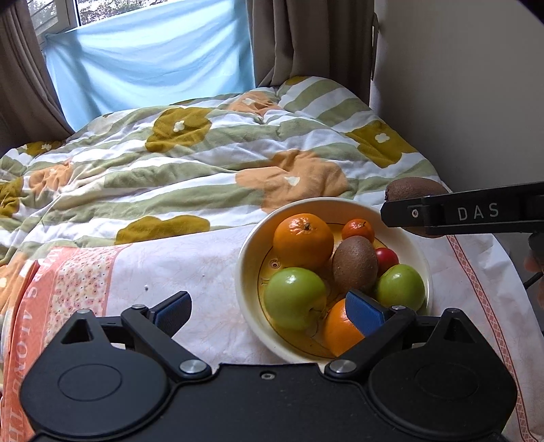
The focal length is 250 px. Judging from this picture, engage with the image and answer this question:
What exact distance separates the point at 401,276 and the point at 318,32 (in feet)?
3.67

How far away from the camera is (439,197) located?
0.10m

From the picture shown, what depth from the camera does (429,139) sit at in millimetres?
816

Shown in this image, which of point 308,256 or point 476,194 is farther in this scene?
point 308,256

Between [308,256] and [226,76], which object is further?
[226,76]

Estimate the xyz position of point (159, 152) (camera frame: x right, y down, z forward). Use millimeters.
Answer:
(-356, -277, 748)

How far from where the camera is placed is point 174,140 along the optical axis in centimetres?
76.8

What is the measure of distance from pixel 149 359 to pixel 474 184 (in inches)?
37.99

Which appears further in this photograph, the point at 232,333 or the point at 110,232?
the point at 110,232

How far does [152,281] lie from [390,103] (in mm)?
1226

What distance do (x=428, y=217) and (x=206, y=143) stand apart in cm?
71.4

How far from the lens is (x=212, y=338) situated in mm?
227

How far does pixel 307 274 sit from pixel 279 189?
42.2cm

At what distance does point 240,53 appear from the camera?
1.07 meters

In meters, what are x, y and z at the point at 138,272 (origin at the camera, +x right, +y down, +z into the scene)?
(-0.156, 0.043, 0.276)

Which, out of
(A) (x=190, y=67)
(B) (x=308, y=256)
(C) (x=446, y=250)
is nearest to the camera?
(B) (x=308, y=256)

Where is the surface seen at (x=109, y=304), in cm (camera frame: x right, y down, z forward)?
(-18.6, 7.9, 24.8)

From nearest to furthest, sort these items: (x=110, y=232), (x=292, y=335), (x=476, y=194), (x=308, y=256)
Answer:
(x=476, y=194) < (x=292, y=335) < (x=308, y=256) < (x=110, y=232)

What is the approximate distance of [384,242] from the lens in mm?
274

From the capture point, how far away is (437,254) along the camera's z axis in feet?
0.89

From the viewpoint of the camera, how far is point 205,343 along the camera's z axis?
22.3cm

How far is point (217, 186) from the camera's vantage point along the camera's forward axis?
1.990ft

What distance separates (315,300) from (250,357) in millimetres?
82
